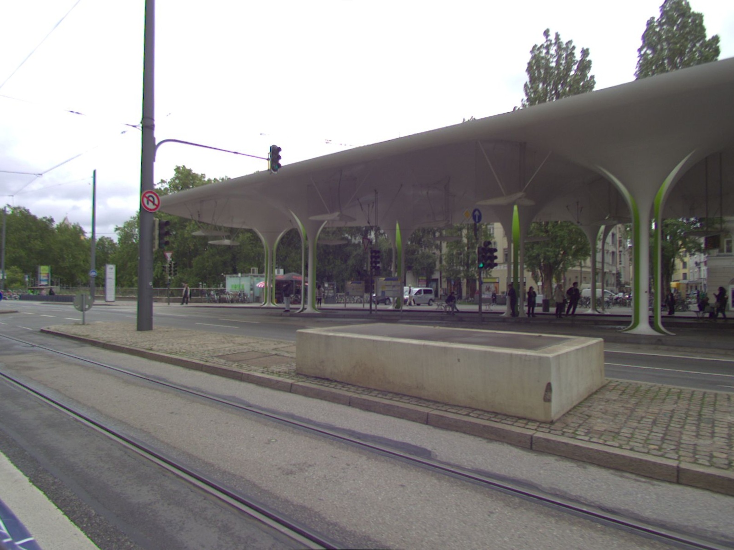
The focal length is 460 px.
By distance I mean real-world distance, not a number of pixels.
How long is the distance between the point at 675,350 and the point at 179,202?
76.9 ft

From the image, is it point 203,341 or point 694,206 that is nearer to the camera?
point 203,341

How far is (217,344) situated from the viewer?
9.89 meters

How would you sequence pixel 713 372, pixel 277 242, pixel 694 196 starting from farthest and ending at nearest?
pixel 277 242, pixel 694 196, pixel 713 372

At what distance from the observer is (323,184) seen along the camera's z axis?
73.8 feet

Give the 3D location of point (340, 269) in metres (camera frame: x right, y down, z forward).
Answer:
(-4.17, -0.80, 69.77)

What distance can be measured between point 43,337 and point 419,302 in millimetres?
35510

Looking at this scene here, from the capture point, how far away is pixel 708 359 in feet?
32.9

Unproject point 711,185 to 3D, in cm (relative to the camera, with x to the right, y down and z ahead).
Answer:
(2020, -510, 2768)

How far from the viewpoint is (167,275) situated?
77981mm

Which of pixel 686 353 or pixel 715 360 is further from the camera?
pixel 686 353

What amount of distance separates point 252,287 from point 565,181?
31.2m

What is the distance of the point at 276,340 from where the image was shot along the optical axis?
1206 cm

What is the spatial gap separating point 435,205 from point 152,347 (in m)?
22.9

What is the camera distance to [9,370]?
7.55 m

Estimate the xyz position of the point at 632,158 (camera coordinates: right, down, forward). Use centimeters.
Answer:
(843, -360, 1487)

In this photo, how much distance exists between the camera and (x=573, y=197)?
91.5ft

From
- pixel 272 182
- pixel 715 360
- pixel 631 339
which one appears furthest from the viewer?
pixel 272 182

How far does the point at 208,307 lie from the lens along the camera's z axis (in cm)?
3522

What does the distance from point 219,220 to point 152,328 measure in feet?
69.9

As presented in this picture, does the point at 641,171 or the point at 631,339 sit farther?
the point at 641,171

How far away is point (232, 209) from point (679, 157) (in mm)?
25810

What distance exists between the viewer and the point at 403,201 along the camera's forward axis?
28.6 meters
